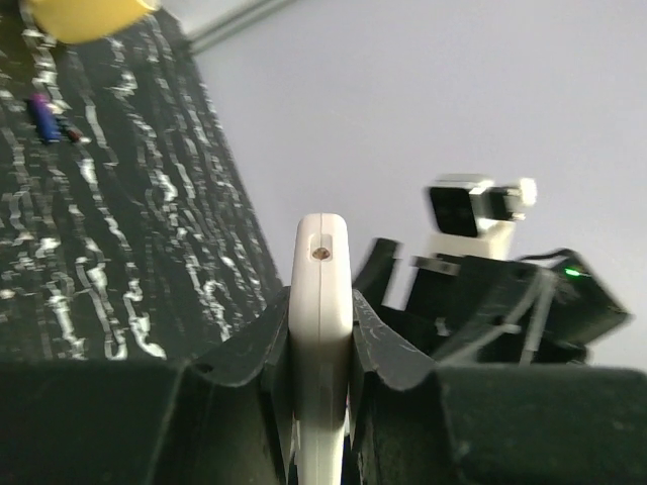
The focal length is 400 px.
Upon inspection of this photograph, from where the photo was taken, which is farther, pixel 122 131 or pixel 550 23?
pixel 550 23

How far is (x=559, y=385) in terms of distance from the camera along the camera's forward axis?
33 millimetres

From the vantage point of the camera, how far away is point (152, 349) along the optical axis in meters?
0.37

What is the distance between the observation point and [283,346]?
0.299ft

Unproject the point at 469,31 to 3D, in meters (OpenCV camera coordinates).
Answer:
(0.268, -0.397, 0.723)

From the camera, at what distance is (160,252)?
439mm

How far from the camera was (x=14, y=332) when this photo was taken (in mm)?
260

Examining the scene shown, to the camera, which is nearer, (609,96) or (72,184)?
(72,184)

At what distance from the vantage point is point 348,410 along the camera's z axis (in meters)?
0.12

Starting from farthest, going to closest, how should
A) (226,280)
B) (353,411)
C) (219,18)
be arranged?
(219,18), (226,280), (353,411)

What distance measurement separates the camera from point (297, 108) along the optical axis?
0.79m

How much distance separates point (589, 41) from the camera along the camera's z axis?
2.246 ft

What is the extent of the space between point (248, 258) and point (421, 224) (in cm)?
34.1

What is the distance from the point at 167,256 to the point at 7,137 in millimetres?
185

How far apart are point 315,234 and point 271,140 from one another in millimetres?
728

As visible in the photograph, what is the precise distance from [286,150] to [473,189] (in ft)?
1.92

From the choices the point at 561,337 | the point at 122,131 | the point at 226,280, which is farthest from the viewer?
the point at 226,280

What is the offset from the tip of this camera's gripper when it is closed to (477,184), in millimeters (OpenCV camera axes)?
(108, -62, 123)

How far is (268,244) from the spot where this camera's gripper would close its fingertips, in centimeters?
62.0

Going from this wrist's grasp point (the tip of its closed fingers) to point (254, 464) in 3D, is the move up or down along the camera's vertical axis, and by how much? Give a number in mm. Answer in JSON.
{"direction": "down", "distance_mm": 18}

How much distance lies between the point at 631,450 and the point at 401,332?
0.26 m

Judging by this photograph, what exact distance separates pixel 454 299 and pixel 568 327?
95mm

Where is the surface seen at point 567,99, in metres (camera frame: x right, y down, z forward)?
(0.436, -0.263, 0.700)

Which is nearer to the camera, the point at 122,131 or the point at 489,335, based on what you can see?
the point at 489,335

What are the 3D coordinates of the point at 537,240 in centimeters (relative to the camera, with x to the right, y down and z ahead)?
(39.8, -1.0, 73.3)

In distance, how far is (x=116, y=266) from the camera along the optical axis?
36.8cm

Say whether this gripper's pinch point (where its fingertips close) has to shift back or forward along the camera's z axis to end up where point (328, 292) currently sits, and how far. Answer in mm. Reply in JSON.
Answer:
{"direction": "back", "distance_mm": 46}
